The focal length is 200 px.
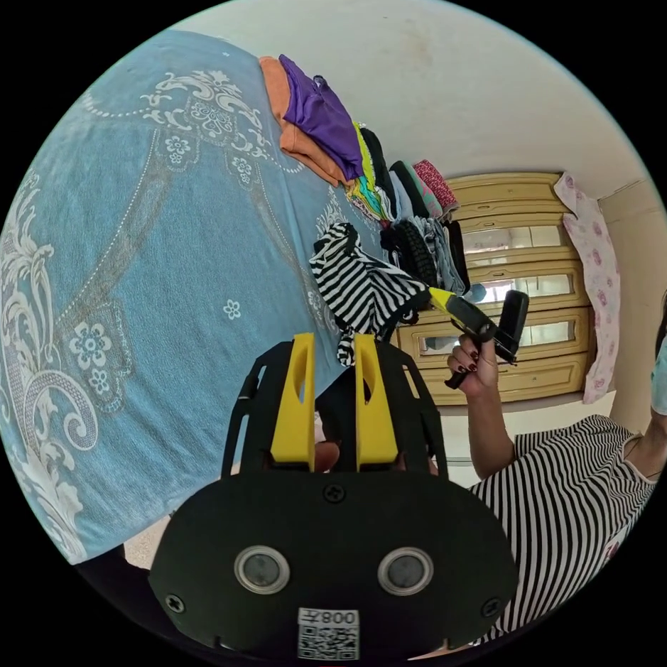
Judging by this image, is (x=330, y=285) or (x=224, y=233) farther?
(x=330, y=285)

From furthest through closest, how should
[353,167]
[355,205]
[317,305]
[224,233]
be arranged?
[355,205] > [353,167] > [317,305] > [224,233]

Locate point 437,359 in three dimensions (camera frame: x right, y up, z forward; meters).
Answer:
(0.805, -0.195, 1.403)

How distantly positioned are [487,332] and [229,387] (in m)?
0.32

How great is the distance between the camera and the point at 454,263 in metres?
0.72

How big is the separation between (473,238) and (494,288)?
0.39 metres

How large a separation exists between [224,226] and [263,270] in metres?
0.08

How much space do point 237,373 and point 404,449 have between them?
0.607 feet

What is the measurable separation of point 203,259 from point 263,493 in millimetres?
212

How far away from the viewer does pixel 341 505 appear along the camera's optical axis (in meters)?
0.04

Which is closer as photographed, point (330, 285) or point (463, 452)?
point (330, 285)

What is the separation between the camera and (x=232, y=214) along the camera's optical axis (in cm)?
20.5

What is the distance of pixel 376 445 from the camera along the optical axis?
6.3cm

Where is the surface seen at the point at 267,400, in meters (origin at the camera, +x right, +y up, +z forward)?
(-0.028, -0.028, 0.079)

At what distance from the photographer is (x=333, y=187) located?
48.0cm

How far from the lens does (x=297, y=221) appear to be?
321mm

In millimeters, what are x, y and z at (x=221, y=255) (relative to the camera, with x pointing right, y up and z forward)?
(-124, 88, 193)

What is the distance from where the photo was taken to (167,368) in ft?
0.44

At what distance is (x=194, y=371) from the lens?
0.507 feet

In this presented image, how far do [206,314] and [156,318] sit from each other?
1.99 inches

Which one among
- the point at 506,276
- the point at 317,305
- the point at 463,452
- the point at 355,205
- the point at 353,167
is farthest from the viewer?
the point at 463,452

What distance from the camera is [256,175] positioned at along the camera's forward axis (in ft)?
0.79
